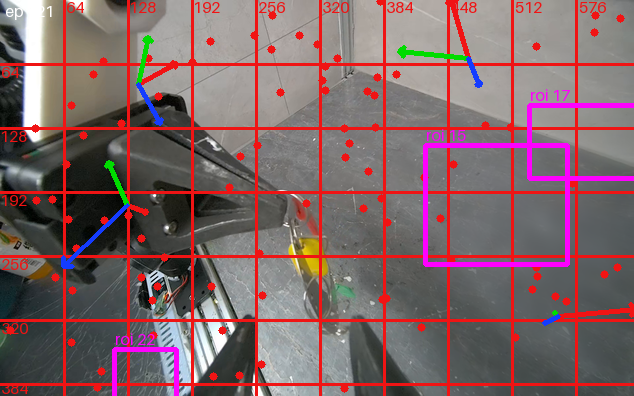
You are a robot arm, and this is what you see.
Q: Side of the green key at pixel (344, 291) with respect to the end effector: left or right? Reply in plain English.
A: Right, as far as I can tell.
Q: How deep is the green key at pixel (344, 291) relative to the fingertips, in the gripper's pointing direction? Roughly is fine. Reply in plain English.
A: I'd say 20 centimeters.
